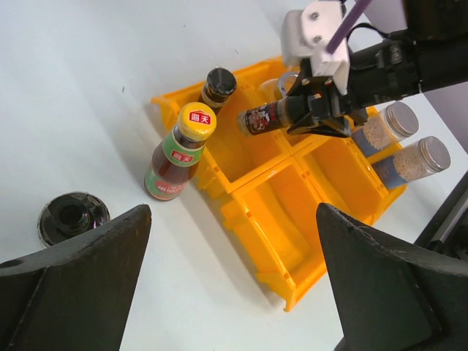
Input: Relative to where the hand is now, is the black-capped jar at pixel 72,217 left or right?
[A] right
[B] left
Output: B
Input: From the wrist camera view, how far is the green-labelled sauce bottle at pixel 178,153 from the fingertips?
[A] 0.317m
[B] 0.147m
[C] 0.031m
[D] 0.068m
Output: B
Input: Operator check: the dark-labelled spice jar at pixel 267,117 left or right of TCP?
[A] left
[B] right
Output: B
